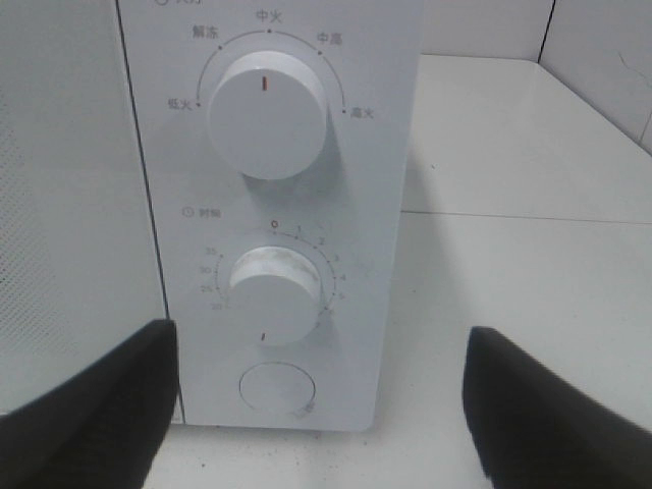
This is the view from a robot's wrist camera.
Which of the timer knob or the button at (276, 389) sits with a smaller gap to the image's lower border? the button
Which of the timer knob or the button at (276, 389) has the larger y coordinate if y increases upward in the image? the timer knob
